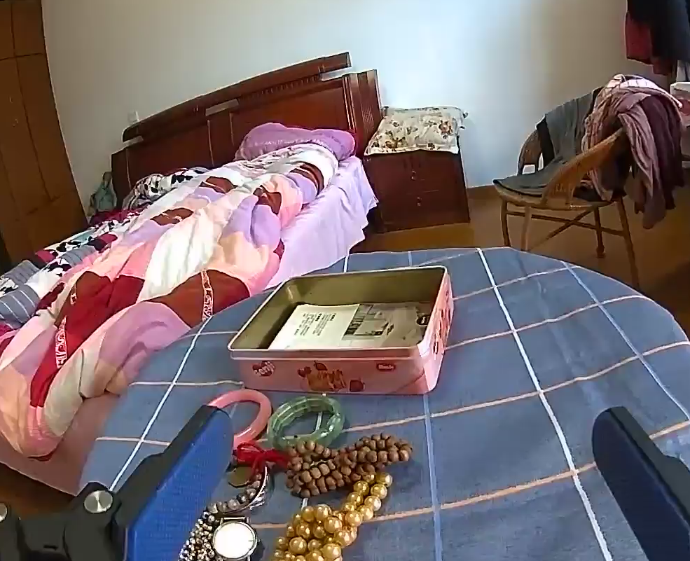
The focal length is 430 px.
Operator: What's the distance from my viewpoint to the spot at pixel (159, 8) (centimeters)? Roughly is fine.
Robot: 243 cm or so.
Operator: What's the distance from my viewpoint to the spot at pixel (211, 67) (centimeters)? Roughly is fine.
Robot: 254 cm or so.
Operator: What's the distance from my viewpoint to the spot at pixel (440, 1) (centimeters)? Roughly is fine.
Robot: 208 cm or so.
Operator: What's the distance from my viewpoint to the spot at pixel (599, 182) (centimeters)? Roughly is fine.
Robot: 111 cm or so.
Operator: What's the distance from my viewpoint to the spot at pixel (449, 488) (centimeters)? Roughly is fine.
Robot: 25 cm or so.
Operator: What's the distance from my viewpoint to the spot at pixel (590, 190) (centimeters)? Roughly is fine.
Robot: 116 cm or so.
